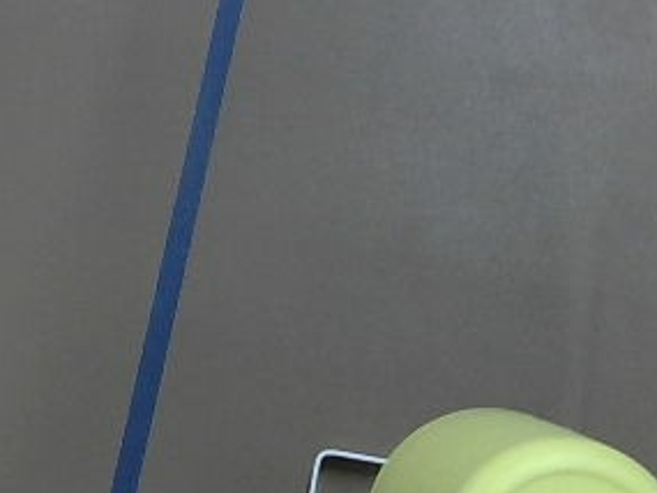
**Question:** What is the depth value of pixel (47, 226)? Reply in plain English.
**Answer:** Looks like 42.4 cm.

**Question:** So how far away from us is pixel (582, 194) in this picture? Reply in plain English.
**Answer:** About 42.1 cm.

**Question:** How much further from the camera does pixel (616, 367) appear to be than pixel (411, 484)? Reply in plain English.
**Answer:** It's 14.3 cm farther away.

